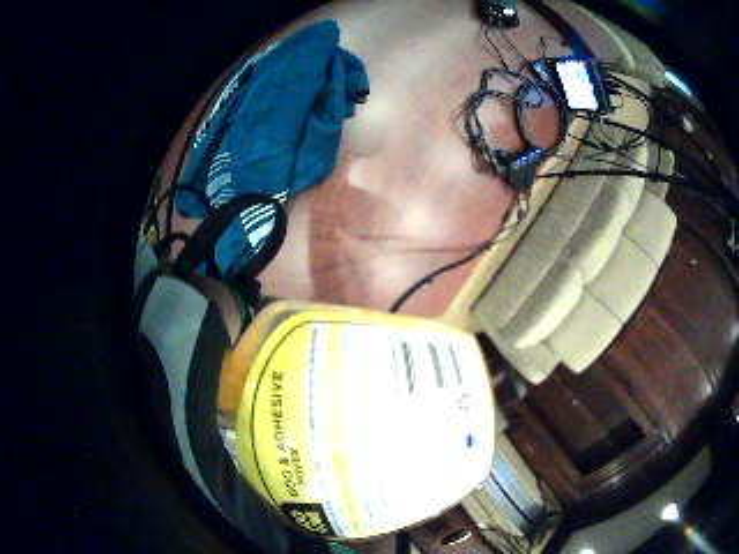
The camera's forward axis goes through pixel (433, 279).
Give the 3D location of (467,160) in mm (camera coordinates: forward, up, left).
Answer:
(252, 184, -53)

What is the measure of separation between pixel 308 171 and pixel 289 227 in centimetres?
8.6

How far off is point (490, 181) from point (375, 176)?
19.1cm

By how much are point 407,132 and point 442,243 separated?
0.618 ft

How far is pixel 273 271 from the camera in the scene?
0.740 feet

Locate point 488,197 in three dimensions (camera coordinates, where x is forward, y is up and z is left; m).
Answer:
(0.305, 0.144, -0.097)

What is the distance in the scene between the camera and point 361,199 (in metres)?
0.23

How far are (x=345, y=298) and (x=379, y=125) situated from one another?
277mm

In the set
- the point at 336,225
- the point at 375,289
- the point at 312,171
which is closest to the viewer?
the point at 312,171

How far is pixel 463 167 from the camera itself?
257mm

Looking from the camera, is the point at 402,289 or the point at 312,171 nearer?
the point at 312,171

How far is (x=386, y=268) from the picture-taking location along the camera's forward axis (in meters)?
0.31

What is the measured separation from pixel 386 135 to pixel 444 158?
90mm

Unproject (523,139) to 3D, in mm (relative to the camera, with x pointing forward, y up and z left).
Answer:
(256, 254, -163)

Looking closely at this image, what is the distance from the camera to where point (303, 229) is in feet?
0.72

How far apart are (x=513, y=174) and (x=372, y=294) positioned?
323 mm

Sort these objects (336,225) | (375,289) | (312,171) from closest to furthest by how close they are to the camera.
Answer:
(312,171)
(336,225)
(375,289)

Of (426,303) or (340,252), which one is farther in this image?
(426,303)

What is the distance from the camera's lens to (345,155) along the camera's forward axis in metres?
0.19

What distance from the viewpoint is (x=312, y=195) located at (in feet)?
0.65

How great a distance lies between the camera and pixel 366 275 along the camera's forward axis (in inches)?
11.88

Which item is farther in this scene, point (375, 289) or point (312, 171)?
point (375, 289)

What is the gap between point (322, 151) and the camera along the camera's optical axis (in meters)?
0.16
